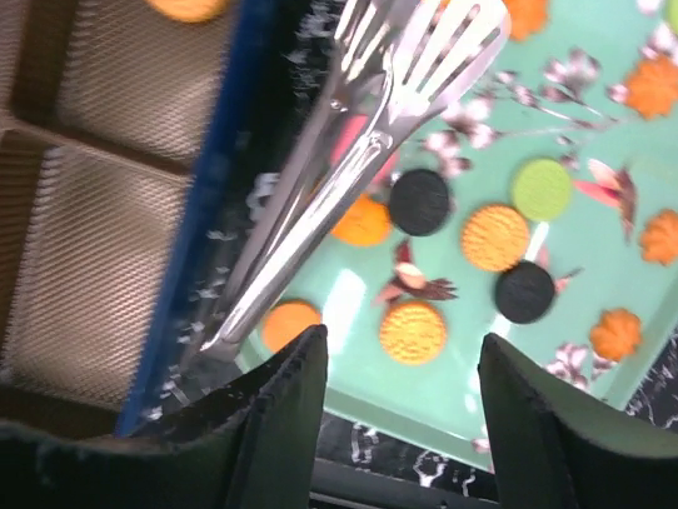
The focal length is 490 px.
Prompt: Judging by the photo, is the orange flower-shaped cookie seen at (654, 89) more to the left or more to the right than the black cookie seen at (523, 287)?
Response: Right.

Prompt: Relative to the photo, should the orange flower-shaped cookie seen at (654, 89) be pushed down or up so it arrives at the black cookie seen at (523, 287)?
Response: Down.

